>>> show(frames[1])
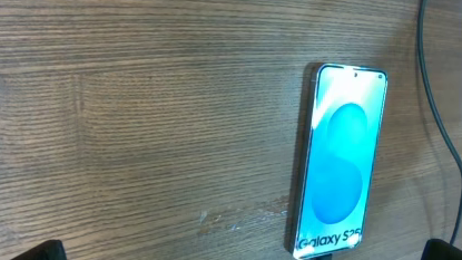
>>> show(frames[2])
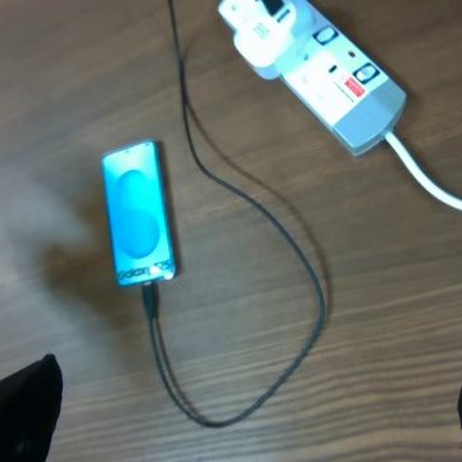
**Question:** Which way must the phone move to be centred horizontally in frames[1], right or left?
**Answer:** left

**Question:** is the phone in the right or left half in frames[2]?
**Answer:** left

